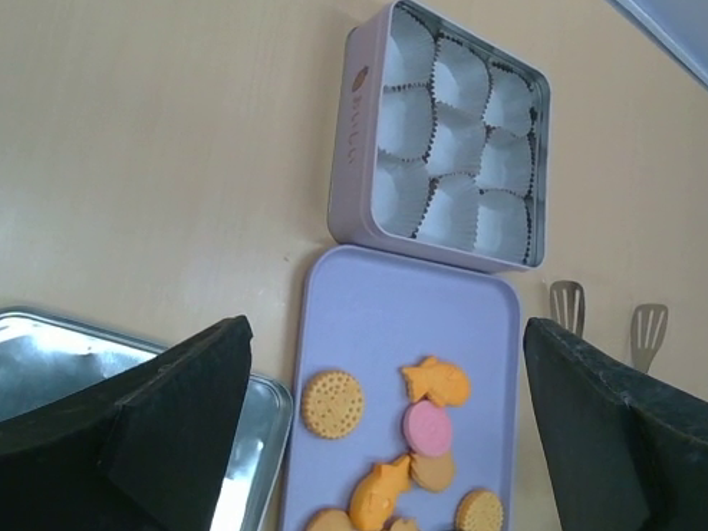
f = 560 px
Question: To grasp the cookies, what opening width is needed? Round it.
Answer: 3 centimeters

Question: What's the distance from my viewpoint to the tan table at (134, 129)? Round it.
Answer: 35 centimeters

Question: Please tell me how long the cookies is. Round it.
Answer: 6 centimeters

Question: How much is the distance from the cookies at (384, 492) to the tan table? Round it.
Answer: 30 centimeters

